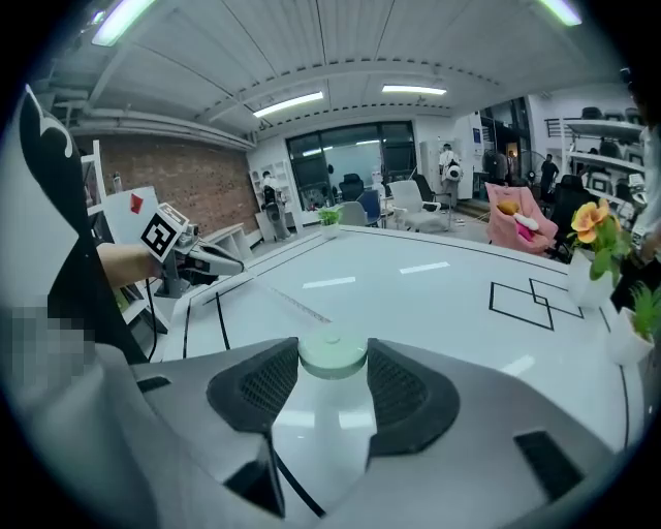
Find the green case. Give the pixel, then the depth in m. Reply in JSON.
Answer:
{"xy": [332, 353], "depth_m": 0.094}

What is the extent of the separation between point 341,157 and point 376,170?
1.051m

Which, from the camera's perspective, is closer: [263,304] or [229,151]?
[263,304]

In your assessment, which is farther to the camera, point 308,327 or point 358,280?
point 358,280

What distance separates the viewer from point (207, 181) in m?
2.279

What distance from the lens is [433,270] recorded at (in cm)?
24.8

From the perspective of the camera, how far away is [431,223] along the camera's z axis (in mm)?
1725

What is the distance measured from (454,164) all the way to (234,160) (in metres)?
5.314

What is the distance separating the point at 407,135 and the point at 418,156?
72.1 centimetres

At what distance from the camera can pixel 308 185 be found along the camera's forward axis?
4219mm

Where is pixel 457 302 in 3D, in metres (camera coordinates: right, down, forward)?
(0.167, 0.053, 0.174)

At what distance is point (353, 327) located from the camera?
183mm

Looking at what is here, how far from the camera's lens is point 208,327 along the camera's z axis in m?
0.218

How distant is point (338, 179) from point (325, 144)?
1054 millimetres

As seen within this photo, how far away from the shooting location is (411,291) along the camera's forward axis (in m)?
0.216

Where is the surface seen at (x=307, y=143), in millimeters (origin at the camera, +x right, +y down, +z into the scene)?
(-725, -3341, 3678)

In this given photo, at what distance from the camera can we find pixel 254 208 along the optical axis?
390.2cm
